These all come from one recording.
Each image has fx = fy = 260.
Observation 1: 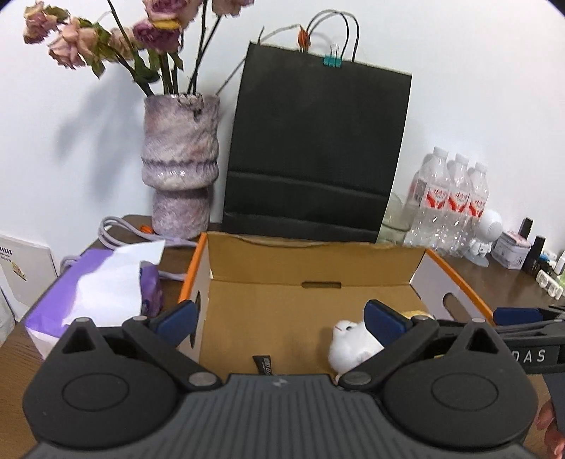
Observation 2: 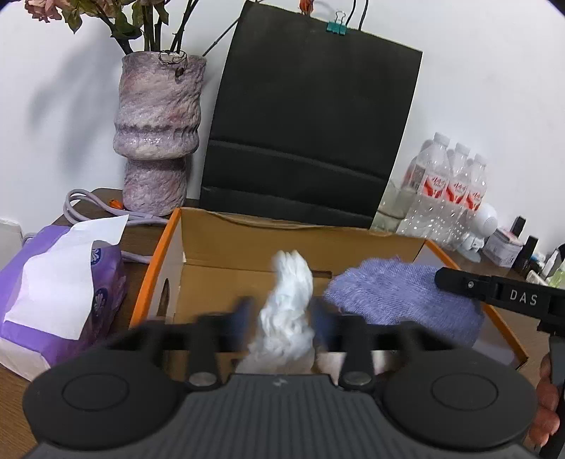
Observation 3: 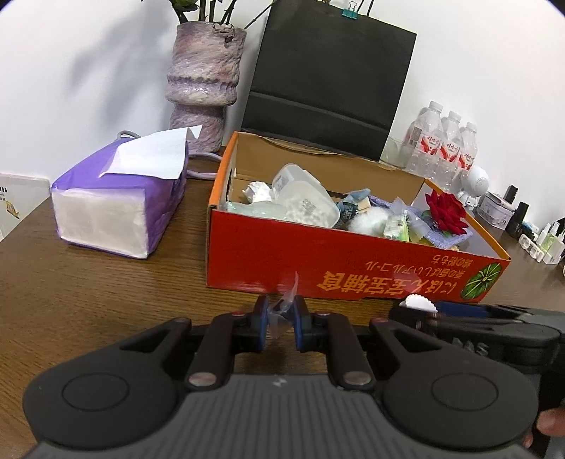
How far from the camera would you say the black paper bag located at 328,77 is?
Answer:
37.7 cm
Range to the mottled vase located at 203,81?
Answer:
35.8 cm
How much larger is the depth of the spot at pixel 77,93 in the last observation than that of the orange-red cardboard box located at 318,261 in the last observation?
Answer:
24.3 cm
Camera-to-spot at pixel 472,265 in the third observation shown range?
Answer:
21.4 cm
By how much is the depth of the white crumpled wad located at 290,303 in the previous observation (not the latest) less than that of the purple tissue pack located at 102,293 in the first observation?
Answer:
4.8 cm
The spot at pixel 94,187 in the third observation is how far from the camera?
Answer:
16.4 cm
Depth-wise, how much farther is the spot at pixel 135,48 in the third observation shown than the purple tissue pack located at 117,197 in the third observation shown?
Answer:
23.0 cm
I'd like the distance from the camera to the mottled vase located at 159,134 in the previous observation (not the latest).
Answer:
29.9 cm
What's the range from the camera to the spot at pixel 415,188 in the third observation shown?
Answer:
41.9 cm
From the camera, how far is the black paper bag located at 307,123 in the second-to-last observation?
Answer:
31.9 cm
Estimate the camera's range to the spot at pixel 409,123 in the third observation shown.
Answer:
52.2 cm
